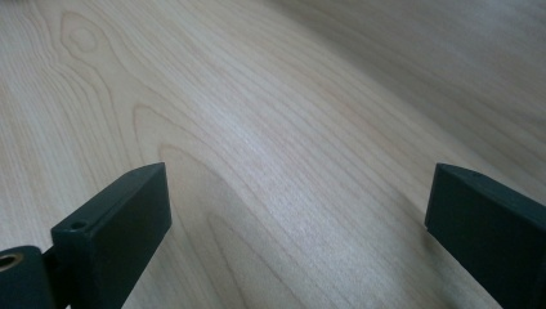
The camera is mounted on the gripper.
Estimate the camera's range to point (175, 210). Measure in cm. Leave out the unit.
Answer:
12.0
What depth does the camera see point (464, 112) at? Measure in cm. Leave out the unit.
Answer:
13.7
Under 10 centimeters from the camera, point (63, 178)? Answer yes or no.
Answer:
no
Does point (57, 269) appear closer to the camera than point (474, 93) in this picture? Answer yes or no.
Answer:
yes
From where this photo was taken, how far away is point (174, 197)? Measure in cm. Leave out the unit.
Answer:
12.3
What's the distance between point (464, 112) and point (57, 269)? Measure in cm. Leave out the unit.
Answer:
16.6
